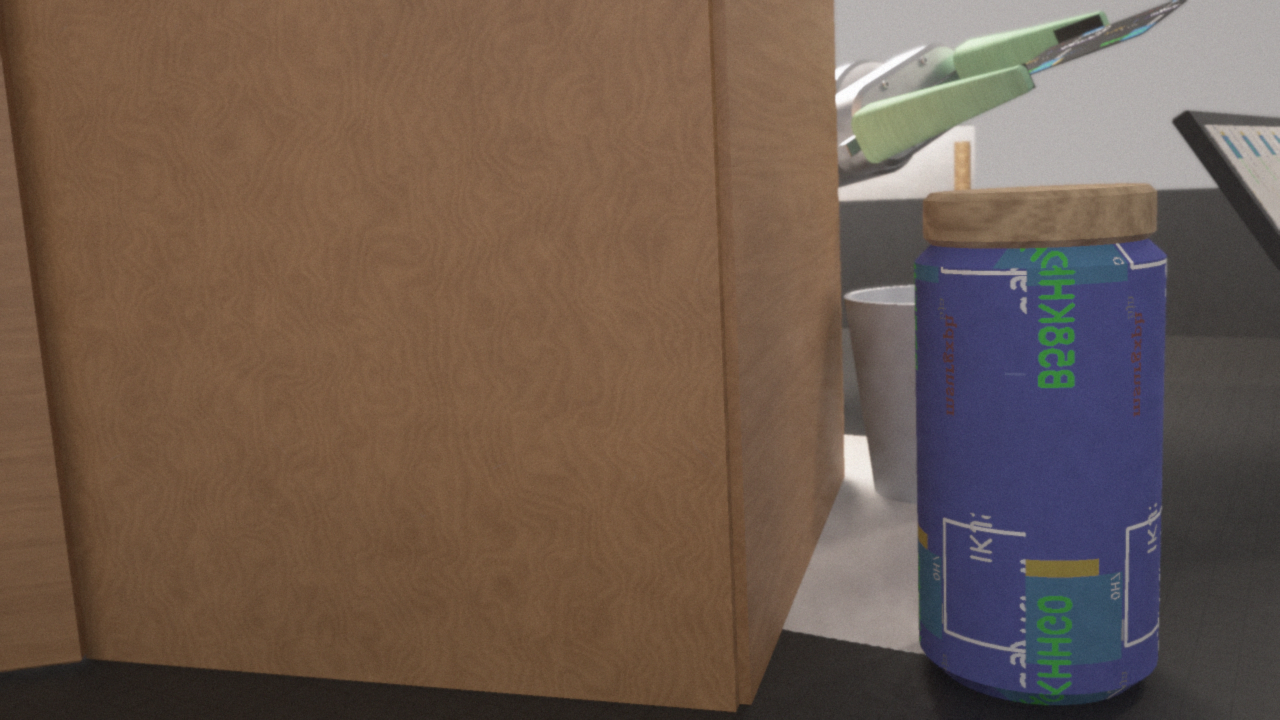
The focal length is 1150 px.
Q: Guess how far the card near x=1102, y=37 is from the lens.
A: around 561 mm
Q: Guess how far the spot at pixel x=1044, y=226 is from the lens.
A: around 304 mm
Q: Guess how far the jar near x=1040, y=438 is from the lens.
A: around 310 mm
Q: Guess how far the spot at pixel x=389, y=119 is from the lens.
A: around 333 mm
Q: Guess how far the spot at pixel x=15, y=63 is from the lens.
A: around 365 mm
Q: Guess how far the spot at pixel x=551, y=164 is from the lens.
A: around 321 mm
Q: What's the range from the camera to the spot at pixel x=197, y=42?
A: around 346 mm
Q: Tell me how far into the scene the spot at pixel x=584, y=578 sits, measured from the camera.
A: around 340 mm
